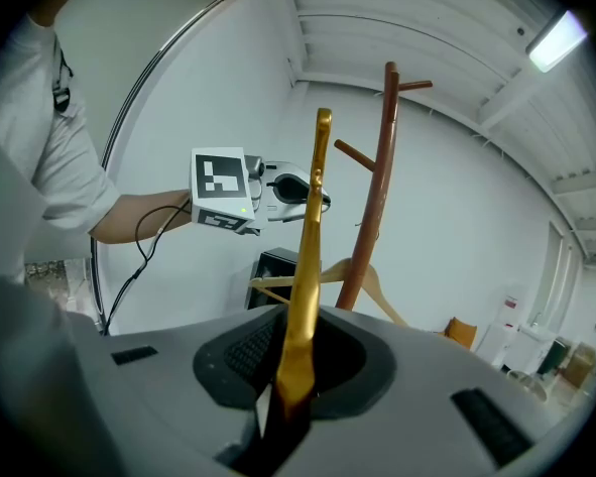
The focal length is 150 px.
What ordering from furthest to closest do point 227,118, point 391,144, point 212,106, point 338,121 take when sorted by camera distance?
point 338,121 > point 227,118 > point 212,106 > point 391,144

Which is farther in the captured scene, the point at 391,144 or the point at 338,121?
the point at 338,121

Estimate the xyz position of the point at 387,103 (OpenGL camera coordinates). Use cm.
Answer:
(17.7, 26.2, -20.9)

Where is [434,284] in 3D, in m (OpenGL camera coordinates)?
(1.211, -0.425, -1.069)

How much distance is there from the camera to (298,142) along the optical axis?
4.087ft

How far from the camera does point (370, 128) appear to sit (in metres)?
1.11

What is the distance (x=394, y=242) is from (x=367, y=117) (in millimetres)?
1166

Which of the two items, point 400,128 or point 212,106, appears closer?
point 212,106

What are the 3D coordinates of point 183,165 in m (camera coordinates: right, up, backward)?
(-0.546, 0.340, -0.574)

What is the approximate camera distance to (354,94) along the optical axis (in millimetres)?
1105

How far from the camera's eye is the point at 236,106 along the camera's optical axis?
707 millimetres

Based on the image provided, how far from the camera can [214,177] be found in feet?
0.45

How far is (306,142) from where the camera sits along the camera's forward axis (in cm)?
123.4

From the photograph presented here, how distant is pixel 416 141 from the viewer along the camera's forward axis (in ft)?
3.37

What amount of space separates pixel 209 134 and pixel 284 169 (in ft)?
2.50

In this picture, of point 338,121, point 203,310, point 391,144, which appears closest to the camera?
point 391,144

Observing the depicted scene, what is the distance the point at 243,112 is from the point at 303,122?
658mm

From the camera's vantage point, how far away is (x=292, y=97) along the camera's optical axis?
119.1 cm

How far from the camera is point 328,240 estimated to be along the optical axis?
1.25 m

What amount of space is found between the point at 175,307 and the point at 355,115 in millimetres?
2071

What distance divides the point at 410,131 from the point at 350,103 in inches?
24.98

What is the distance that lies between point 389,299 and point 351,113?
5.662 feet

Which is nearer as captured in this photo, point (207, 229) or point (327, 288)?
point (207, 229)
